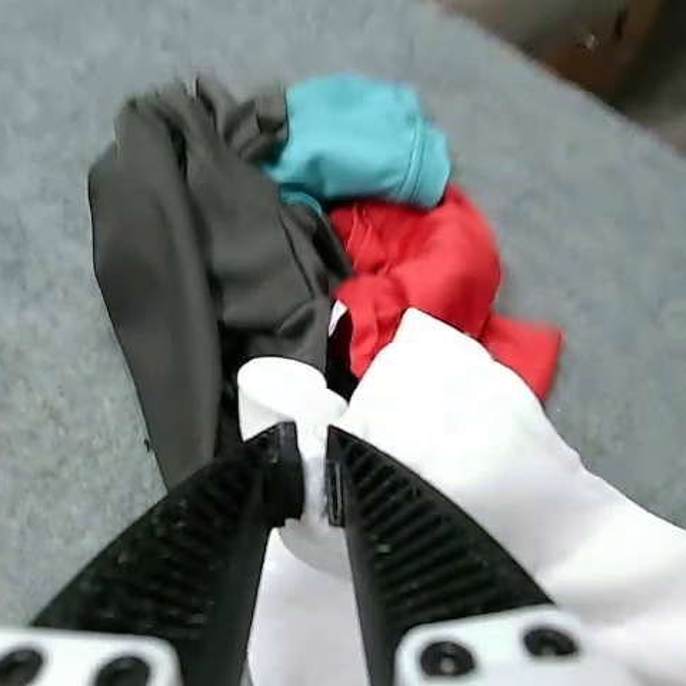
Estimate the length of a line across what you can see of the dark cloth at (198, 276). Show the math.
Actual size ≈ 13.9 cm
Edge pixels: (108, 307), (330, 233)
Size in pixels = sqrt((330 - 108)^2 + (307 - 233)^2) = 234 px
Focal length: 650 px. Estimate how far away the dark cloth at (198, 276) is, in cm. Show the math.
Distance from the camera = focal length * actual size / size in pixels = 650 * 13.9 / 234 = 38.6 cm
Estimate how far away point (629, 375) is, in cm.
39.4
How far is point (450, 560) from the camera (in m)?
0.09
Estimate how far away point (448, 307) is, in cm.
34.5
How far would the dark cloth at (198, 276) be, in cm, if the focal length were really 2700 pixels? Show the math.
Distance from the camera = focal length * actual size / size in pixels = 2700 * 13.9 / 234 = 160.4 cm
